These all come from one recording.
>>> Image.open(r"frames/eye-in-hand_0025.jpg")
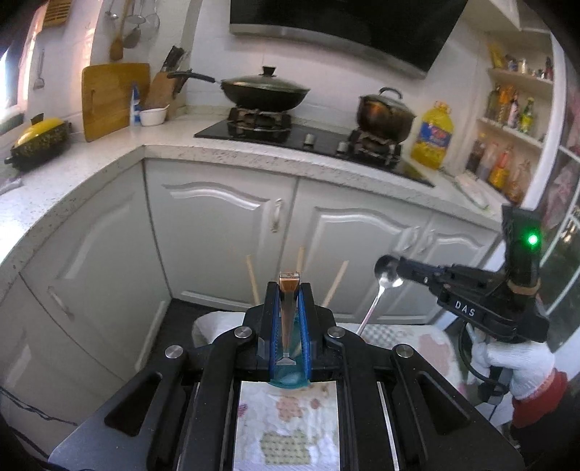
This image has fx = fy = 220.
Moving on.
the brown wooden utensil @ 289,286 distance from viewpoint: 11.9 cm
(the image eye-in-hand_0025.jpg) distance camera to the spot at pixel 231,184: 57.9 cm
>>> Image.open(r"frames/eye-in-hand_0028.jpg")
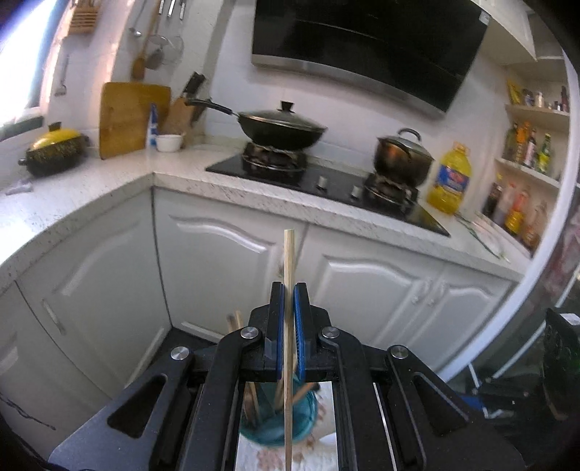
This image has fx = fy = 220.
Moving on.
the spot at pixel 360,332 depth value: 71.9 cm
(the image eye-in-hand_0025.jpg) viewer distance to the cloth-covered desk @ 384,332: 46.2 cm
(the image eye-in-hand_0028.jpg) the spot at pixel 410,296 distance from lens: 62.1 cm
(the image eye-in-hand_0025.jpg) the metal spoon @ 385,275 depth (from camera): 23.1 cm
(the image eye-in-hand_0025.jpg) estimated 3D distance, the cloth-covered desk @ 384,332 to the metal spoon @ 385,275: 31.9 cm
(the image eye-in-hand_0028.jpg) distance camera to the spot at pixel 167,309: 82.1 cm
